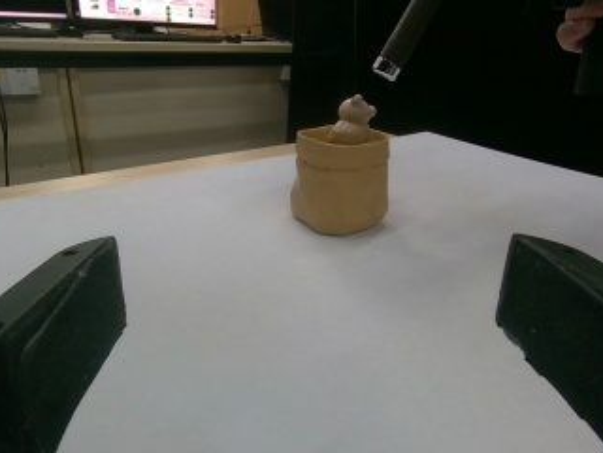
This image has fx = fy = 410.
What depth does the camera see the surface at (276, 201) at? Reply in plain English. The distance from the camera to the surface at (276, 201) is 401mm.
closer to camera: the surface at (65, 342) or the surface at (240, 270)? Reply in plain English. In this photo, of the surface at (65, 342) and the surface at (240, 270), the one closer to the camera is the surface at (65, 342).
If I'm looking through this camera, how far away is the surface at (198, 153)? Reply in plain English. The distance between the lens and the surface at (198, 153) is 1678mm.
